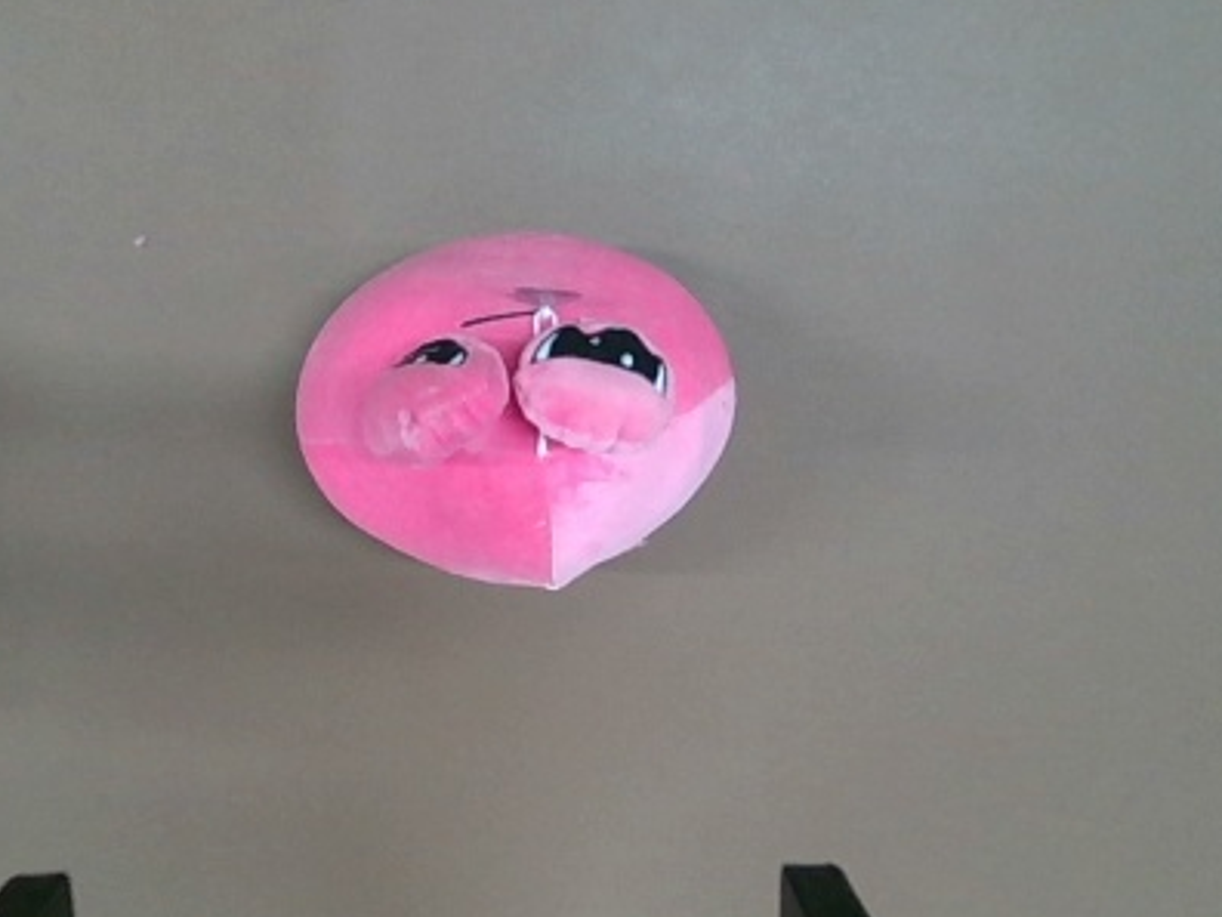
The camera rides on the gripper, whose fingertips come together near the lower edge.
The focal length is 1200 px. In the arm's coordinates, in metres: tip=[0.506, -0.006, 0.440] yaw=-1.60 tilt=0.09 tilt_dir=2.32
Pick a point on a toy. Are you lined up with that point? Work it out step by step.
Toy: at (519, 396)
Going straight down, the gripper lands at: (521, 476)
Gap right in the picture ≈ 0.001 m
Gap up in the picture ≈ 0.034 m
Picture right, in the arm's axes = (cos(yaw), sin(yaw)) = (cos(-1.60), sin(-1.60)) = (-0.029, -1.000)
Picture up, in the arm's axes = (-sin(yaw), cos(yaw)) = (1.000, -0.029)
Move = gap right × picture right + gap up × picture up = 0.001 × (-0.029, -1.000) + 0.034 × (1.000, -0.029) = (0.034, -0.002) m
Goal = tip + move = (0.506, -0.006) + (0.034, -0.002) = (0.540, -0.008) m
Length of the move = √(0.034² + (-0.002)²) = 0.034 m
Lined up (within 0.02 m)? 0.034 ≥ 0.02, so no
